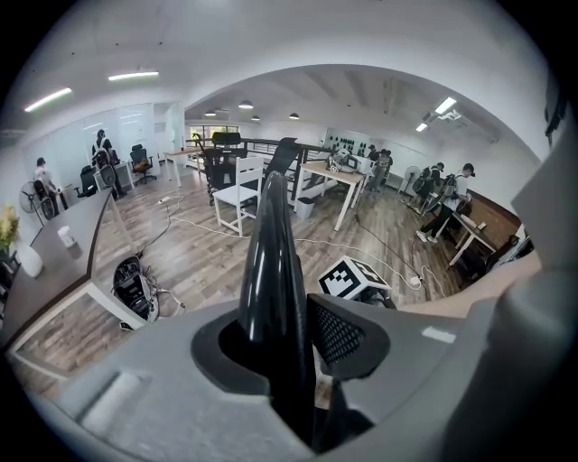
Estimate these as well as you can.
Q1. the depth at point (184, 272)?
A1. Depth: 1.05 meters.

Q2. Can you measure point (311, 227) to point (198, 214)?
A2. My estimate is 1.66 meters.

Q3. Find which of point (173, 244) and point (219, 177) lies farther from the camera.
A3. Point (219, 177), it's more distant.

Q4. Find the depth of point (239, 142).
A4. Roughly 1.46 meters from the viewpoint.

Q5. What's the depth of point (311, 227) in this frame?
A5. 1.88 meters, roughly.

